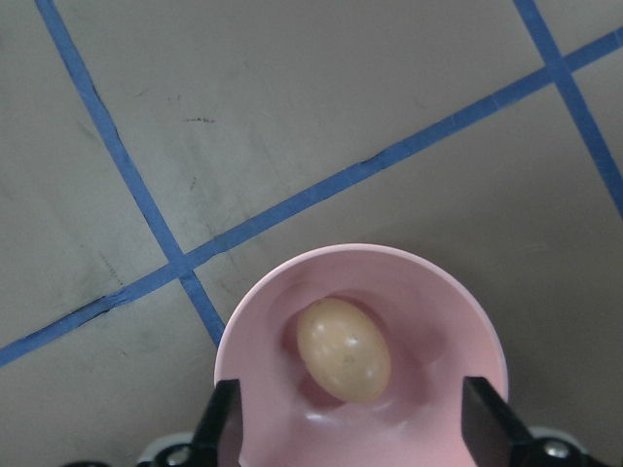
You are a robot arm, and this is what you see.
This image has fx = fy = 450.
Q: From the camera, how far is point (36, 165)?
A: 26.1 centimetres
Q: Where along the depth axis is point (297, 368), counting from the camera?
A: 25.5 centimetres
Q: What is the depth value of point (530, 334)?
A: 25.4 centimetres
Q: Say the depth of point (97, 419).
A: 27.4 centimetres
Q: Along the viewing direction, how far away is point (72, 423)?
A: 27.5 centimetres
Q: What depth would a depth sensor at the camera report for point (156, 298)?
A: 26.4 centimetres
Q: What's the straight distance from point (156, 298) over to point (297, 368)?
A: 9.2 centimetres
